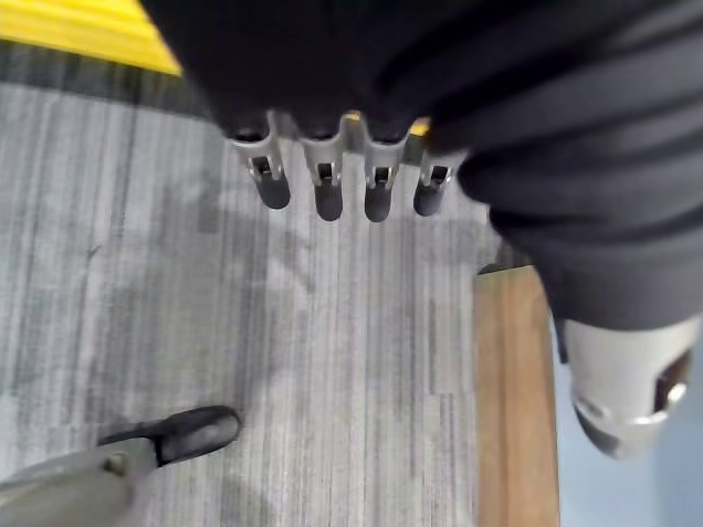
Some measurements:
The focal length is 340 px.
The distance from the camera to the spot at pixel 387,86 is 2.7 inches.
Of the two, the spot at pixel 354,345 and the spot at pixel 559,371, the farther is the spot at pixel 354,345.
From the lens, the spot at pixel 258,339 is about 23.4 inches away.
The vector from the spot at pixel 313,377 to the spot at pixel 387,86 has a length of 23.7 inches.
